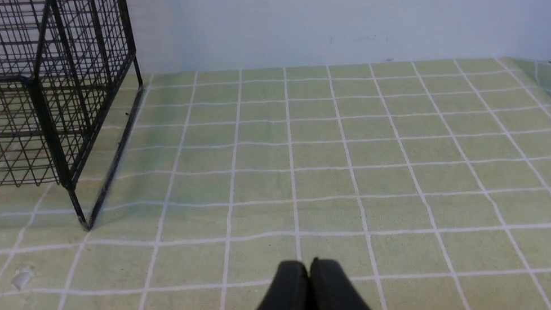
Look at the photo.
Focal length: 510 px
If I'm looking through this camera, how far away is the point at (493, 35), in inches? 24.9 in
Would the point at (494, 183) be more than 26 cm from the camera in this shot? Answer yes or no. Yes
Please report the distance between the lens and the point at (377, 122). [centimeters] 52.7 cm
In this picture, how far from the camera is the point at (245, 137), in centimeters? 51.3 cm
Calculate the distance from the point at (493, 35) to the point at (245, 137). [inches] 13.7 in
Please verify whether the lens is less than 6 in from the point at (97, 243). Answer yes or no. No
